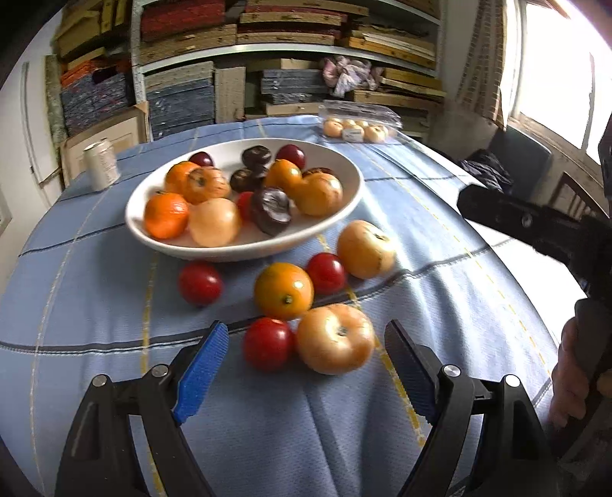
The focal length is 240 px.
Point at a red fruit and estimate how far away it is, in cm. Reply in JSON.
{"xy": [268, 344], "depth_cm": 11.6}
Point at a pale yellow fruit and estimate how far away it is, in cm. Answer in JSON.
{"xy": [336, 338], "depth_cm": 11.7}
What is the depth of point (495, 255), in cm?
21.3
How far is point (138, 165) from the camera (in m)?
0.36
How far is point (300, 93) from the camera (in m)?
1.09
